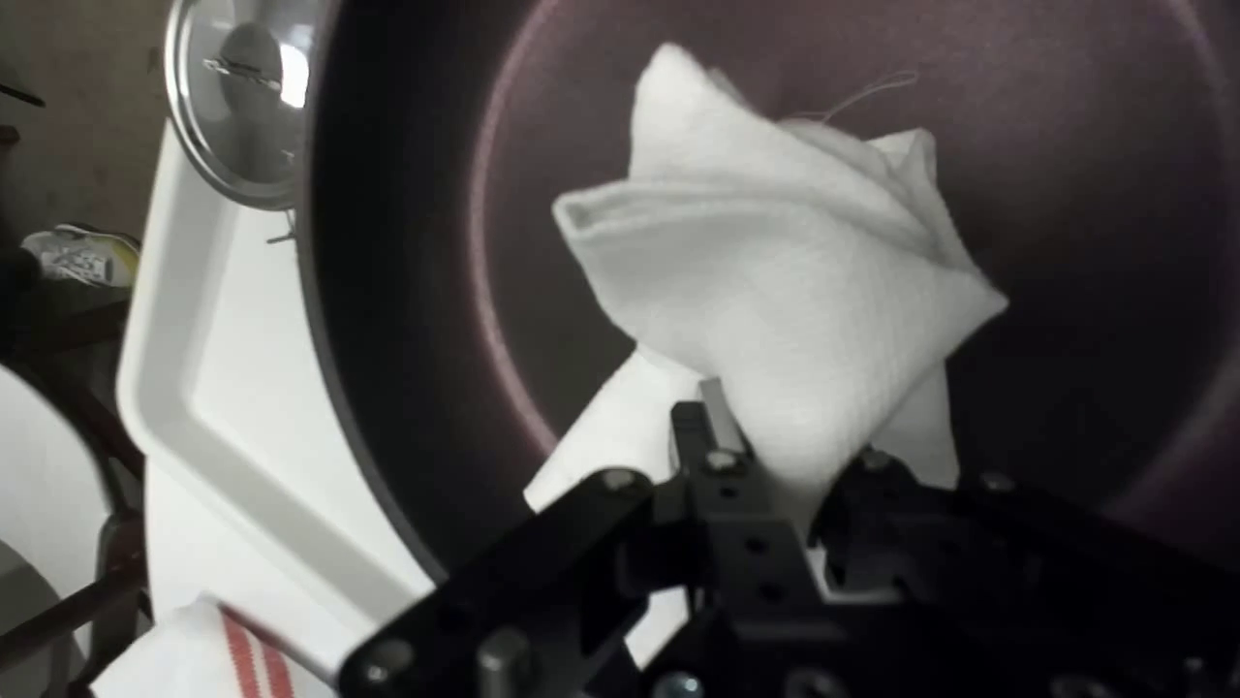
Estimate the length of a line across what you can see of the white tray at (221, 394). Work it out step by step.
True size ≈ 20.2 cm
Opposite edges: (153, 189), (316, 599)
Size in the image = sqrt((316 - 153)^2 + (599 - 189)^2) = 441 px
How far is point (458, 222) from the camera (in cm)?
27.7
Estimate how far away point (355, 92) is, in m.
0.238
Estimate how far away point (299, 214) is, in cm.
24.4
